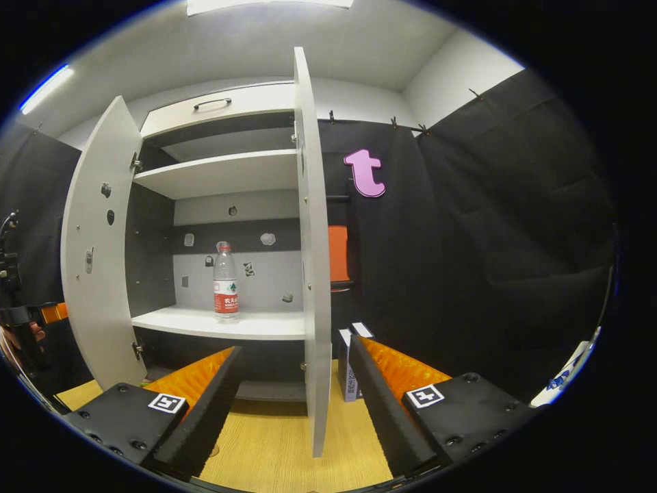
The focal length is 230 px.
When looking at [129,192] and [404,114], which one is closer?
[129,192]

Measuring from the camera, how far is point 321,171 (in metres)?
0.21

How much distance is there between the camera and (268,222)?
726mm

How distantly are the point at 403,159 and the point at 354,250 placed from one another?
0.61 meters

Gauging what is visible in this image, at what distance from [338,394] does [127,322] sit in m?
0.75

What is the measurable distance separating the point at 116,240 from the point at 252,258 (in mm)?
454

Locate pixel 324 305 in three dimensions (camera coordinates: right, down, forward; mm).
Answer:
(-2, 63, 200)

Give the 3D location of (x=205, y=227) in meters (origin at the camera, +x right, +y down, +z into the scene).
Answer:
(-0.437, -0.080, 0.694)

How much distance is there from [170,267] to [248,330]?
0.45m

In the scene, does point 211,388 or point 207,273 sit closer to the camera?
point 211,388

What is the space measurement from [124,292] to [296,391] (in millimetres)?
553

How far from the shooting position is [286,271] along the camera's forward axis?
2.394 ft

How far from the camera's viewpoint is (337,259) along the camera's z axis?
93.4 cm

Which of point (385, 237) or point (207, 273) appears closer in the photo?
point (207, 273)

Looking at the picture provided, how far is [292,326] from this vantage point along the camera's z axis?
1.653 ft

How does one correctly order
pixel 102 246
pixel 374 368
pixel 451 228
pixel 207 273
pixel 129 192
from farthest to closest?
pixel 451 228
pixel 207 273
pixel 129 192
pixel 102 246
pixel 374 368

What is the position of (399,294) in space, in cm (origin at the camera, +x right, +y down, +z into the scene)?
(33.6, 24.8, 96.0)

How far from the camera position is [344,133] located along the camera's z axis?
3.336 ft

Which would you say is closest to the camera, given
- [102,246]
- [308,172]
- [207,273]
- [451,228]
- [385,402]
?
[385,402]

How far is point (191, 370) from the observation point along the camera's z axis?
0.286 ft

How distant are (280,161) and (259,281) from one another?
45.1cm

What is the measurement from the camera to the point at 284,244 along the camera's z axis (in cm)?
73.1

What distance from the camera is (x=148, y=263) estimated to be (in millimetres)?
505
